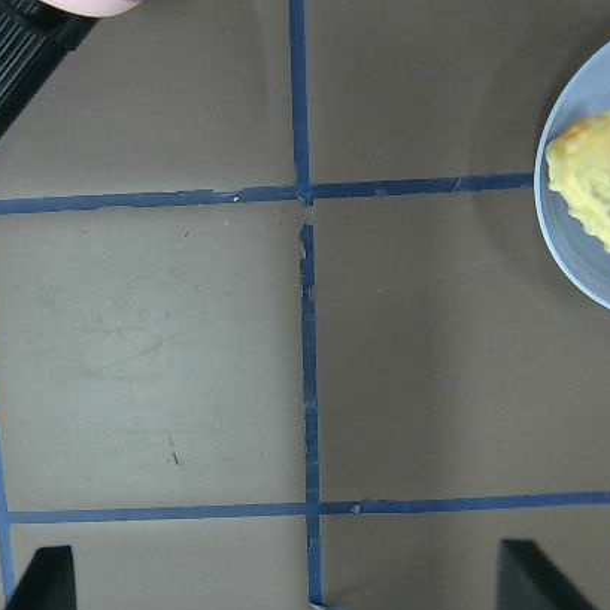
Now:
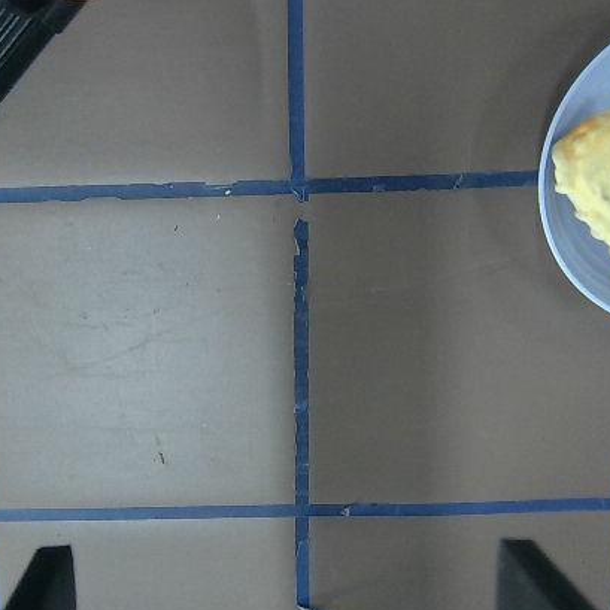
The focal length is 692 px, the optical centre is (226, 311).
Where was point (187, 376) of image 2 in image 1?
[198, 378]
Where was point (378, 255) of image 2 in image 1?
[381, 257]
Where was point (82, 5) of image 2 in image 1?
[95, 22]
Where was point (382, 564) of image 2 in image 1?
[392, 560]
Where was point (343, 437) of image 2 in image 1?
[352, 435]
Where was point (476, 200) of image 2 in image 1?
[475, 202]
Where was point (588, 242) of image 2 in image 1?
[582, 238]
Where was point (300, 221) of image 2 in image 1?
[305, 225]
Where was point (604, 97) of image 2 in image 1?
[595, 100]
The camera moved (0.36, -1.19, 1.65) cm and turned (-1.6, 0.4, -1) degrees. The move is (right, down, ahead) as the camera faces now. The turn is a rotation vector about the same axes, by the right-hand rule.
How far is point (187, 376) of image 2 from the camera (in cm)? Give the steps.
Match in image 1: (198, 378)
Lens distortion: small
With the camera's turn undone = (198, 378) rotated by (1.6, -0.4, 1) degrees = (192, 358)
Disparity in y = 358 - 376 = -18 px
Pixels from centre = 358 - 311 = 47 px
Depth = (focal length × move down - pixels from centre × move ahead) / disparity = (692 × (-1.19) - 47 × 1.65) / (-18) = (-823.48 - 77.55) / (-18) = -901.03 / (-18) = 50.1 cm
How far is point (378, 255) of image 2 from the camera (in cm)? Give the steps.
Match in image 1: (381, 257)
Lens distortion: small
With the camera's turn undone = (381, 257) rotated by (1.6, -0.4, 1) degrees = (377, 240)
Disparity in y = 240 - 255 = -15 px
Pixels from centre = 240 - 311 = -71 px
Depth = (focal length × move down - pixels from centre × move ahead) / disparity = (692 × (-1.19) - (-71) × 1.65) / (-15) = (-823.48 - (-117.15)) / (-15) = -706.33 / (-15) = 47.1 cm
